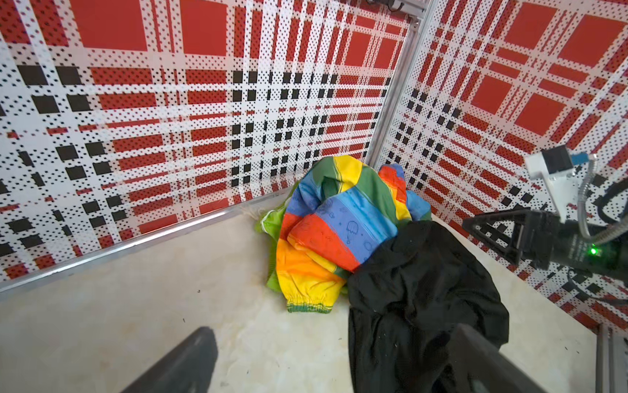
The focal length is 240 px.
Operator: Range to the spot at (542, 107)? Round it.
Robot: That's 52 centimeters.
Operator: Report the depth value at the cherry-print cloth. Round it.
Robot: I can't find the cherry-print cloth in this picture.
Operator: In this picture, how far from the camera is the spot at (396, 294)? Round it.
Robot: Approximately 39 centimeters.
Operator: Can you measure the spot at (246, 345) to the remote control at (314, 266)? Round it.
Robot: I can't tell, because I don't see any remote control.
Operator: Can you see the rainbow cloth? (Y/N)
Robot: Y
